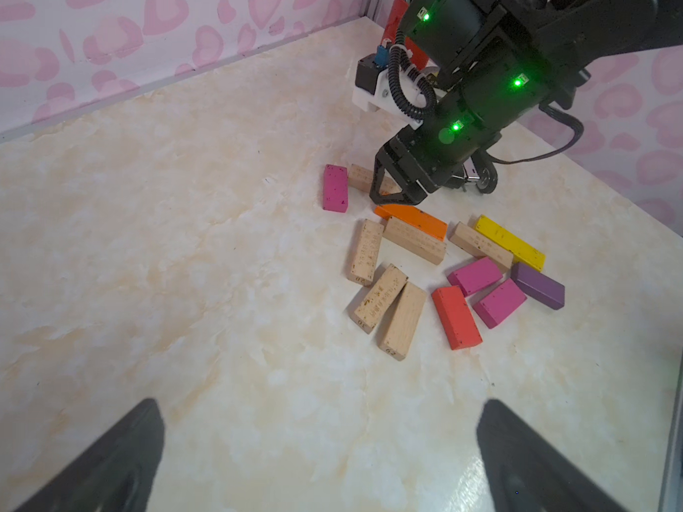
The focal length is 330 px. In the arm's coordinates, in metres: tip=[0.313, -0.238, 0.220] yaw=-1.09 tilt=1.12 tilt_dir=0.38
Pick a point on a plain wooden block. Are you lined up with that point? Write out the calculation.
Plain wooden block: at (397, 339)
Spot straight below the gripper: (268, 464)
Offset right in the image ~ 0.116 m
Offset up in the image ~ 0.095 m
Image right, in the arm's axes = (cos(yaw), sin(yaw)) = (cos(-1.09), sin(-1.09)) = (0.462, -0.887)
Image up, in the arm's axes = (-sin(yaw), cos(yaw)) = (0.887, 0.462)
Move = offset right * image right + offset up * image up = 0.116 * (0.462, -0.887) + 0.095 * (0.887, 0.462) = (0.138, -0.059) m
Target = tip + move = (0.313, -0.238) + (0.138, -0.059) = (0.451, -0.297) m
Distance to move = sqrt(0.138**2 + (-0.059)**2) = 0.150 m
Lined up (within 0.02 m)? 0.150 >= 0.02, so no
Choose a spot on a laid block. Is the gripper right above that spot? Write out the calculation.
Laid block: at (536, 285)
Spot straight below the gripper: (268, 464)
Offset right in the image ~ 0.297 m
Offset up in the image ~ 0.164 m
Image right, in the arm's axes = (cos(yaw), sin(yaw)) = (cos(-1.09), sin(-1.09)) = (0.462, -0.887)
Image up, in the arm's axes = (-sin(yaw), cos(yaw)) = (0.887, 0.462)
Move = offset right * image right + offset up * image up = 0.297 * (0.462, -0.887) + 0.164 * (0.887, 0.462) = (0.283, -0.188) m
Target = tip + move = (0.313, -0.238) + (0.283, -0.188) = (0.596, -0.426) m
Distance to move = sqrt(0.283**2 + (-0.188)**2) = 0.340 m
Lined up (within 0.02 m)? 0.340 >= 0.02, so no
